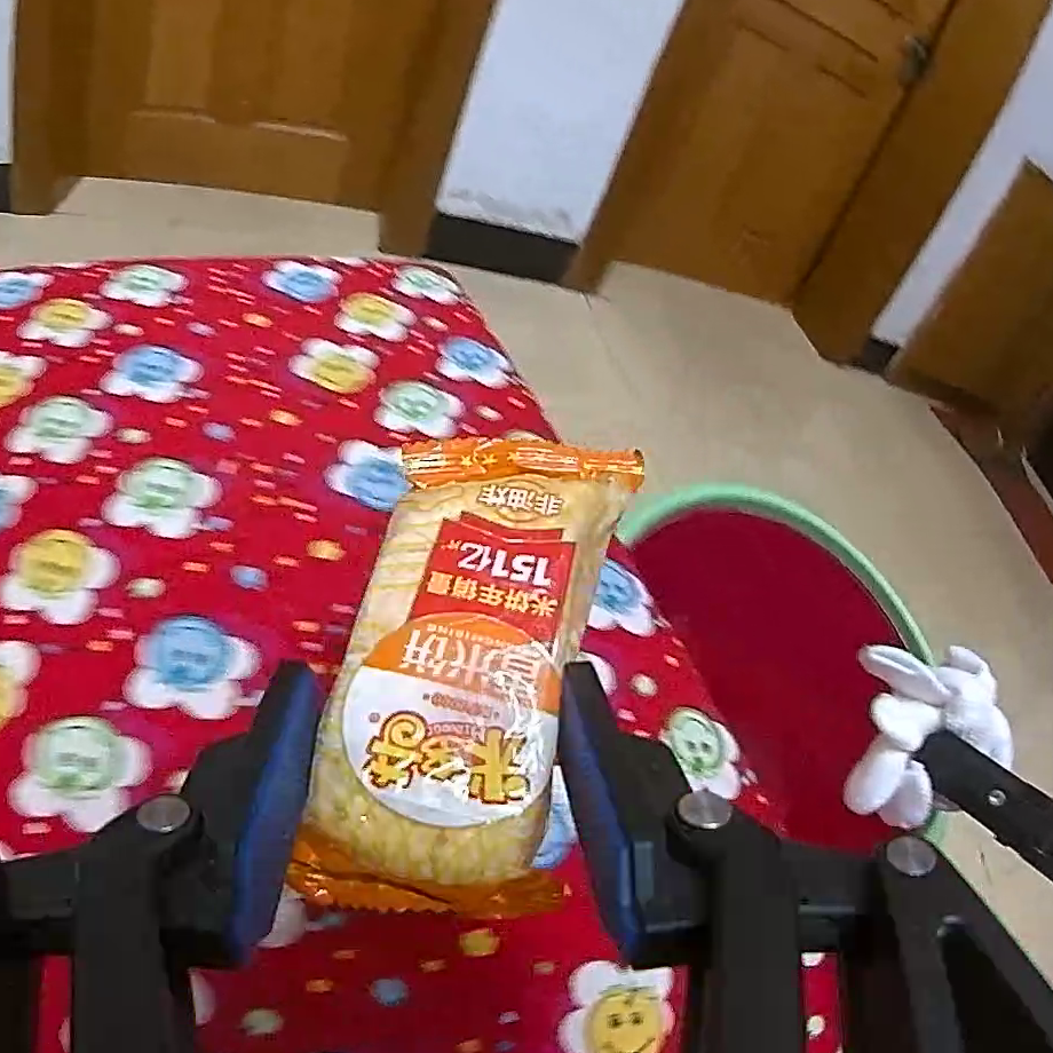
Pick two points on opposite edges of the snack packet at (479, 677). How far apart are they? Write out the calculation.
Physical span ≈ 3.6 cm
Edges: (347, 651), (559, 693)
Apparent span = √((559 - 347)² + (693 - 651)²) = 216 px
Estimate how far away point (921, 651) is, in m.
0.345
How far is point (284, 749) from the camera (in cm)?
9.5
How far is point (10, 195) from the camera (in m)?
1.283
